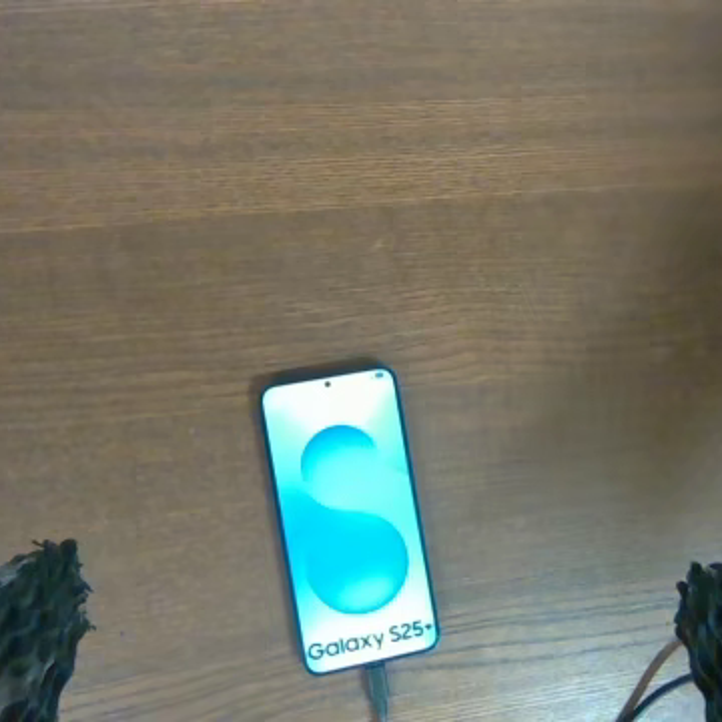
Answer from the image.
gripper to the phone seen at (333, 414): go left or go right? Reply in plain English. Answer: That's left.
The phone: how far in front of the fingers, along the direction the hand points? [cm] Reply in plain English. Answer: About 23.3 cm, forward only.
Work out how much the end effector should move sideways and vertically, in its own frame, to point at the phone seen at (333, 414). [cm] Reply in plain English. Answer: Move 3.2 cm to the left and 10.8 cm down.
